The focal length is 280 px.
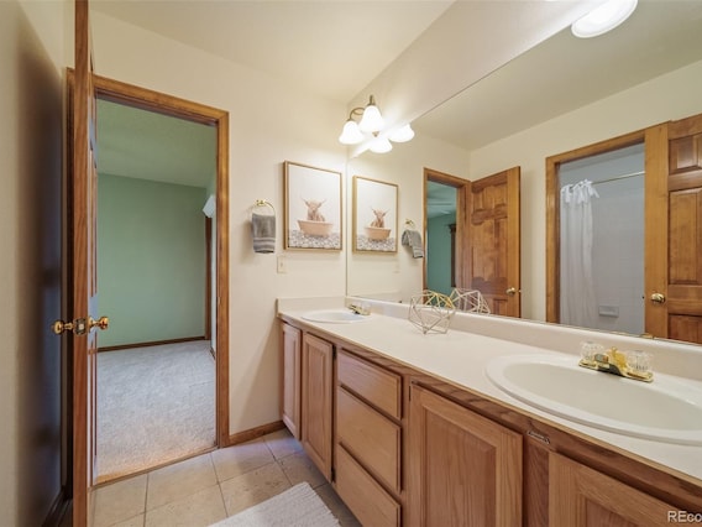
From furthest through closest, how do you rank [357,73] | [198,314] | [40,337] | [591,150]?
1. [198,314]
2. [357,73]
3. [40,337]
4. [591,150]

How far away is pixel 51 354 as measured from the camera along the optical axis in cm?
134

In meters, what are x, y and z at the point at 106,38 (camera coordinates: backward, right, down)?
(-1.55, -1.33, -1.22)

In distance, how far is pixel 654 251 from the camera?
827 millimetres

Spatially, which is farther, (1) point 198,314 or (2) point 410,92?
(1) point 198,314

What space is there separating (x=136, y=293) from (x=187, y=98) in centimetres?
349

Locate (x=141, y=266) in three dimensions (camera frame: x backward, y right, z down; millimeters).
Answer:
(-4171, -3068, 48)

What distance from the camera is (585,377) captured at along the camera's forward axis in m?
0.83

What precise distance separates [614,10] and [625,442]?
49.8 inches

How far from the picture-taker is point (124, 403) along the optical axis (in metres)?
2.41

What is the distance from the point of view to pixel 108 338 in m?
3.90

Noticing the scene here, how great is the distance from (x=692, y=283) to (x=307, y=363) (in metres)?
1.54

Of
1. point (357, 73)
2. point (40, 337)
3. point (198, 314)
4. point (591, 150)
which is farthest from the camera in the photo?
point (198, 314)

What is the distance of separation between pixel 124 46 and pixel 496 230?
2220mm

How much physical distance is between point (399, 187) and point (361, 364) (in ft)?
4.17

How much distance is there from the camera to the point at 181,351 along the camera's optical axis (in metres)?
3.88

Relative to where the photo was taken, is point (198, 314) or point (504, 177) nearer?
point (504, 177)

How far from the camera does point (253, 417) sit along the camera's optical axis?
1.93 metres

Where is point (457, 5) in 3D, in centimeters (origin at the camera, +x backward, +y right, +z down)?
(-141, 53, -128)

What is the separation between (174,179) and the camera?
423 centimetres

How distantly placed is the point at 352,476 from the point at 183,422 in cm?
157

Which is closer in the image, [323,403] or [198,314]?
[323,403]

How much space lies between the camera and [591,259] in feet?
3.19
